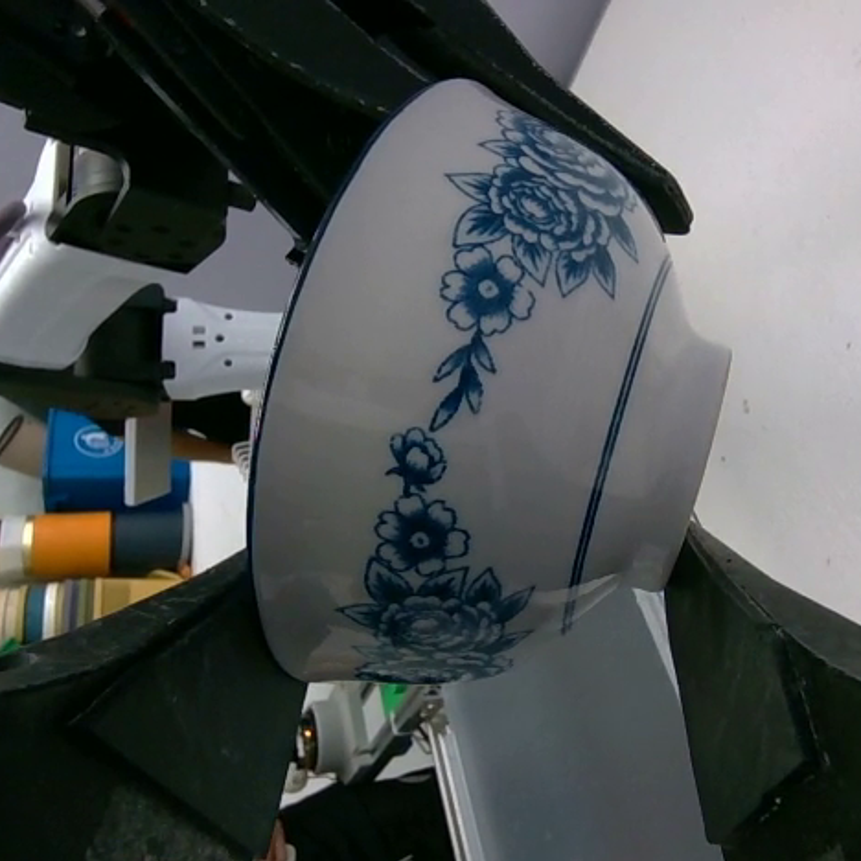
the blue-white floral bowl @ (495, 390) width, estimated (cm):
6.8
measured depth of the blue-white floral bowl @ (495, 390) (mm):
96
